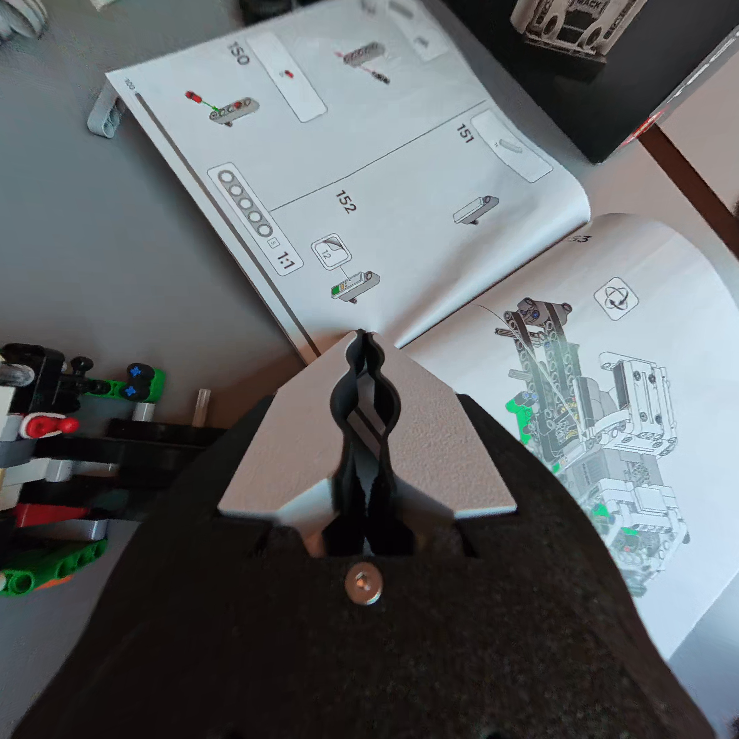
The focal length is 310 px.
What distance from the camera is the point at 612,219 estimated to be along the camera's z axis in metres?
0.17

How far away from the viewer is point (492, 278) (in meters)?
0.16

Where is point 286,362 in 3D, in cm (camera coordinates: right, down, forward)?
(-4.1, -0.3, 15.2)

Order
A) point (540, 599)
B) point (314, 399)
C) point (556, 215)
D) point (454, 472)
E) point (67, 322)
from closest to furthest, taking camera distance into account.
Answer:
point (540, 599), point (454, 472), point (314, 399), point (67, 322), point (556, 215)

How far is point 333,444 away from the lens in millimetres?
79

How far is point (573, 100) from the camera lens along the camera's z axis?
0.18m

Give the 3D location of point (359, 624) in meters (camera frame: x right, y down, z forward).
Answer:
(-0.001, 0.037, 0.045)

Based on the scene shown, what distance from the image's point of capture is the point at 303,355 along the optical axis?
14.9 centimetres

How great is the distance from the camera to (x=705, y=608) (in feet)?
0.48

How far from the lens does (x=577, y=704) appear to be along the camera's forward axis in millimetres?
38

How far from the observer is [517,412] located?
14.3 cm

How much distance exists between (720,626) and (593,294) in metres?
0.17

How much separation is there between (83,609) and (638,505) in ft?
0.82

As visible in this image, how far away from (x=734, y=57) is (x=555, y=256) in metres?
0.24

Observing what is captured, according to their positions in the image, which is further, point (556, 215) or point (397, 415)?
point (556, 215)

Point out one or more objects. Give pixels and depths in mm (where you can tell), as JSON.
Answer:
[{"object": "partly built model", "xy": [48, 440]}, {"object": "pale pin", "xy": [202, 403], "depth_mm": 138}, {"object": "grey beam", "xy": [104, 116], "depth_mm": 160}, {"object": "booklet", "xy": [360, 160], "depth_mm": 171}]

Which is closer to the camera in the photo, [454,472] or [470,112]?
[454,472]

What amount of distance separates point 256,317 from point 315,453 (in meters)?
0.10
